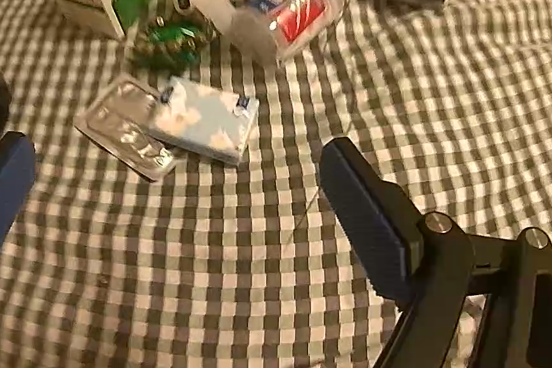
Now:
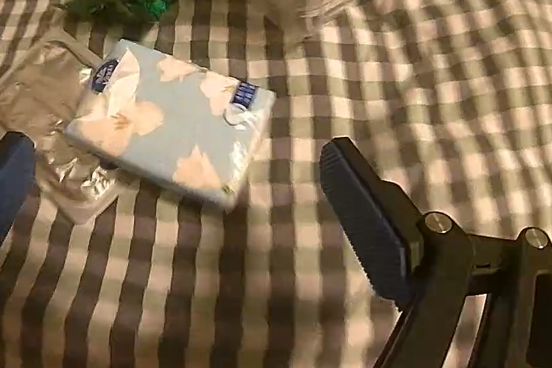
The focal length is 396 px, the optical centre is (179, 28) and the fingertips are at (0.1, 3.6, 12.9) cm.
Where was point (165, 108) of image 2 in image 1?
[201, 111]
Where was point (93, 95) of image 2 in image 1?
[162, 106]
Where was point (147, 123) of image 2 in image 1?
[193, 118]
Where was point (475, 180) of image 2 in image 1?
[375, 140]
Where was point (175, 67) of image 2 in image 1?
[204, 89]
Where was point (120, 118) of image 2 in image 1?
[178, 117]
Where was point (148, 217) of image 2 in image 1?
[194, 172]
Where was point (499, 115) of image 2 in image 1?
[396, 106]
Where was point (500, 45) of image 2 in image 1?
[398, 66]
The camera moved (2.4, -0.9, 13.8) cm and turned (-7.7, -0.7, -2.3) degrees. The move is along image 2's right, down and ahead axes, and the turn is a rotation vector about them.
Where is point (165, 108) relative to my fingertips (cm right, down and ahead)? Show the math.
Same point in image 1: (201, 111)
Lens distortion: small
With the camera's turn undone = (201, 111) rotated by (7.7, 0.7, 2.3) degrees = (203, 58)
Disparity in y = 58 - 108 = -50 px
Pixels from centre = 58 - 28 = 30 px
Depth = (focal length * move down - pixels from centre * move ahead) / disparity = (396 * (-0.9) - 30 * 13.8) / (-50) = (-356.4 - 414) / (-50) = -770.4 / (-50) = 15.4 cm
Right of the camera = (x - centre x) * depth / focal length = (165 - 179) * 15.4 / 396 = -0.5 cm
Down from the camera = (y - centre y) * depth / focal length = (108 - 28) * 15.4 / 396 = 3.1 cm
From the fingertips = (right, down, depth) - fingertips = (-0.5, 3.1, 15.4) - (0.1, 3.6, 12.9) = (-0.6, -0.5, 2.5) cm
Would the fingertips close on that exact spot? no
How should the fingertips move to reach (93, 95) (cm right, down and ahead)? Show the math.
Same point in image 1: (162, 106)
Lens distortion: small
With the camera's turn undone = (162, 106) rotated by (7.7, 0.7, 2.3) degrees = (165, 51)
Disparity in x = 165 - 93 = 72 px
Pixels from centre = 165 - 179 = -14 px
Depth = (focal length * move right - pixels from centre * move ahead) / disparity = (396 * 2.4 - (-14) * 13.8) / 72 = (950.4 - (-193.2)) / 72 = 1143.6 / 72 = 15.9 cm
Right of the camera = (x - centre x) * depth / focal length = (93 - 179) * 15.9 / 396 = -3.5 cm
Down from the camera = (y - centre y) * depth / focal length = (95 - 28) * 15.9 / 396 = 2.7 cm
From the fingertips = (right, down, depth) - fingertips = (-3.5, 2.7, 15.9) - (0.1, 3.6, 12.9) = (-3.6, -0.9, 3.0) cm
Would the fingertips close on that exact spot? no
